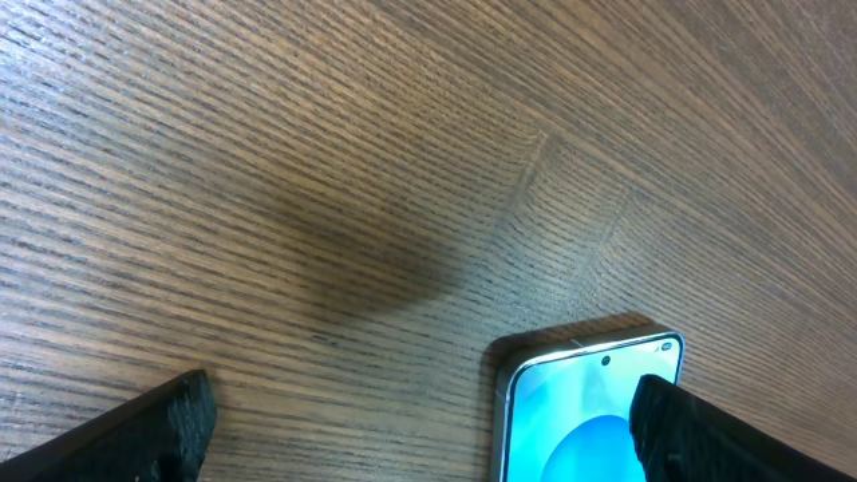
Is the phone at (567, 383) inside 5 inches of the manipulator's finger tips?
yes

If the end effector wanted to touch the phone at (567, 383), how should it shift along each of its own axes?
right by 1.7 inches, down by 0.9 inches, forward by 1.1 inches

